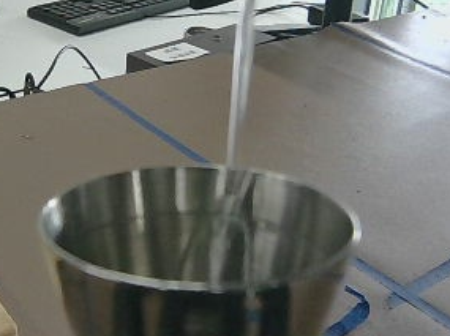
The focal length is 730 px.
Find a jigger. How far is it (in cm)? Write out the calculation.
Pixel: (198, 291)
Edge pixels: (65, 306), (329, 306)
Span in pixels = 329 − 65 = 264 px
True span ≈ 7.3 cm
Depth = focal length × true span ÷ span in pixels = 730 × 7.3 ÷ 264 = 20.2 cm
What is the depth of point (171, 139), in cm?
67.4
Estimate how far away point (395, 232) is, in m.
0.55
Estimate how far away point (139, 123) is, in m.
0.70
